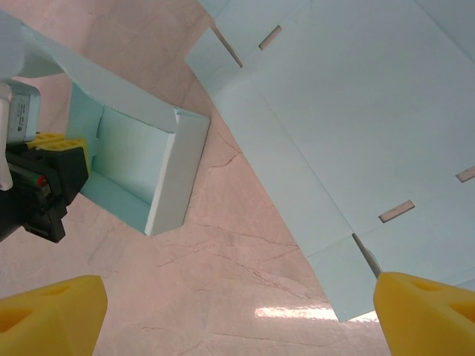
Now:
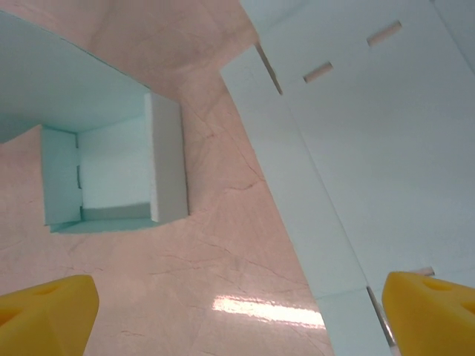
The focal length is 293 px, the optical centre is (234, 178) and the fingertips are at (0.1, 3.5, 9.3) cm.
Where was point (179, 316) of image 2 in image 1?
[188, 302]
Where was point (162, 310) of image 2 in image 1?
[173, 299]
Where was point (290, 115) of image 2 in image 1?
[253, 84]
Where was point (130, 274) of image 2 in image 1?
[141, 271]
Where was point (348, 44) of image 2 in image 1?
[291, 5]
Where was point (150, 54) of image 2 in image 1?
[128, 62]
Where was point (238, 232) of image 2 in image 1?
[227, 208]
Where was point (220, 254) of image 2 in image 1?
[214, 233]
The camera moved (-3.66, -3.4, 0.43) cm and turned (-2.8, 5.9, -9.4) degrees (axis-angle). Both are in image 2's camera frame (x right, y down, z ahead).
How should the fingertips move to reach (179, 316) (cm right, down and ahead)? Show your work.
Match in image 1: (188, 302)
Lens distortion: small
Without the rotation = (188, 302) rotated by (2.8, -5.9, 9.4) degrees = (139, 277)
Parallax in x = 139 - 179 = -40 px
Pixels from centre = 139 - 234 = -95 px
Depth = (focal length × move right - pixels from centre × move ahead) / parallax = (293 × (-3.66) - (-95) × 0.43) / (-40) = (-1072.38 - (-40.85)) / (-40) = -1031.53 / (-40) = 25.8 cm
Right of the camera = (x - centre x) × depth / focal length = (179 - 234) × 25.8 / 293 = -4.8 cm
Down from the camera = (y - centre y) × depth / focal length = (316 - 178) × 25.8 / 293 = 12.2 cm
From the fingertips = (right, down, depth) - fingertips = (-4.8, 12.2, 25.8) - (0.1, 3.5, 9.3) = (-4.9, 8.7, 16.5) cm
Would closing now pinch that exact spot? no
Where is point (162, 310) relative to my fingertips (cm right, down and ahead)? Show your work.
Match in image 1: (173, 299)
Lens distortion: small
Without the rotation = (173, 299) rotated by (2.8, -5.9, 9.4) degrees = (124, 272)
Parallax in x = 124 - 162 = -38 px
Pixels from centre = 124 - 234 = -110 px
Depth = (focal length × move right - pixels from centre × move ahead) / parallax = (293 × (-3.66) - (-110) × 0.43) / (-38) = (-1072.38 - (-47.3)) / (-38) = -1025.08 / (-38) = 27.0 cm
Right of the camera = (x - centre x) × depth / focal length = (162 - 234) × 27.0 / 293 = -6.6 cm
Down from the camera = (y - centre y) × depth / focal length = (310 - 178) × 27.0 / 293 = 12.2 cm
From the fingertips = (right, down, depth) - fingertips = (-6.6, 12.2, 27.0) - (0.1, 3.5, 9.3) = (-6.7, 8.7, 17.7) cm
Would closing now pinch that exact spot? no
